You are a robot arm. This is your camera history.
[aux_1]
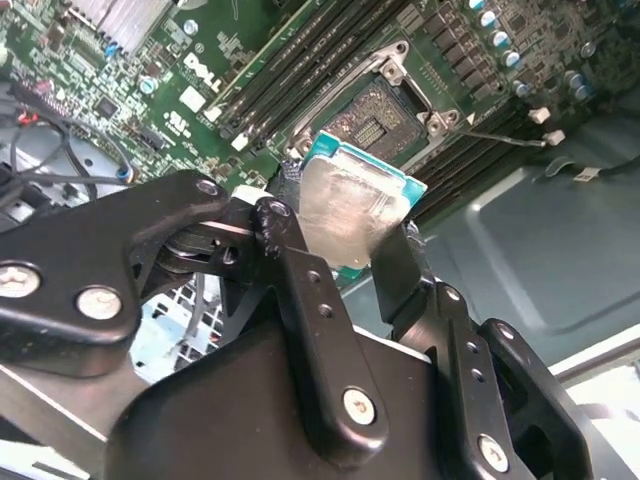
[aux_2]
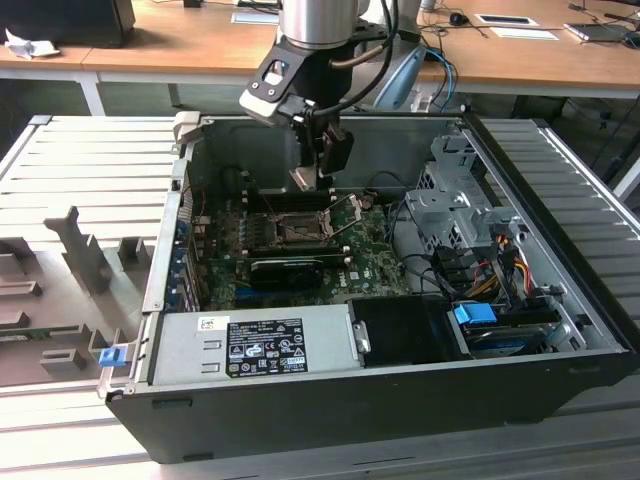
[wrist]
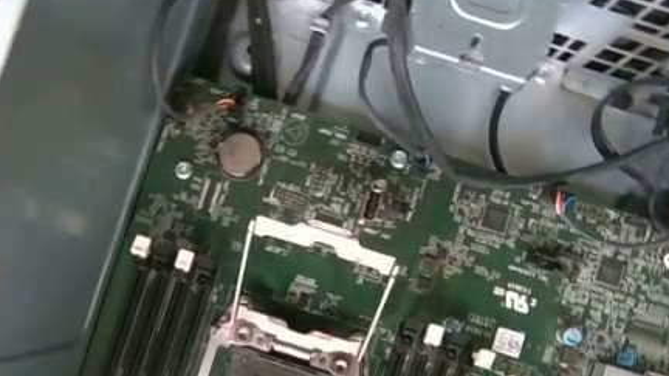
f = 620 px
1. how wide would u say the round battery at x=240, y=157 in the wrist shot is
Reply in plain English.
Close to 21 millimetres.
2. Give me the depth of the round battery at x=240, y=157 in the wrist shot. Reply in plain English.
Roughly 283 millimetres.
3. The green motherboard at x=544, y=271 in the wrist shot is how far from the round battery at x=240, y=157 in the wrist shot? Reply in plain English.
My estimate is 150 millimetres.
